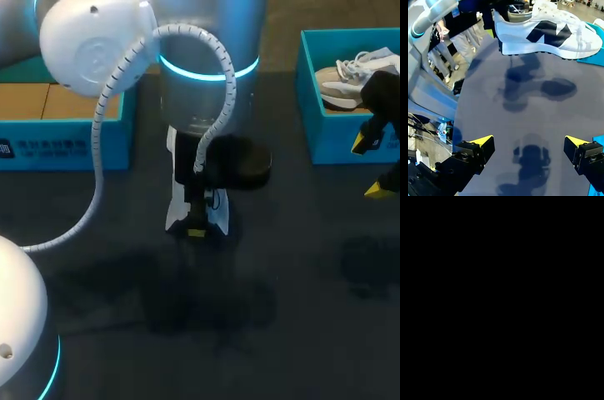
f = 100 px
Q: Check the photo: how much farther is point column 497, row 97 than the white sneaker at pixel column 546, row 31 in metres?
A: 0.281
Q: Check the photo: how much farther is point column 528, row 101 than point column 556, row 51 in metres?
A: 0.207
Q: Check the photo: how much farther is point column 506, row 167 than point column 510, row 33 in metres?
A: 0.122
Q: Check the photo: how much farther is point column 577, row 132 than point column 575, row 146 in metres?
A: 0.221
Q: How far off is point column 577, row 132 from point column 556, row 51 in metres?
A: 0.312
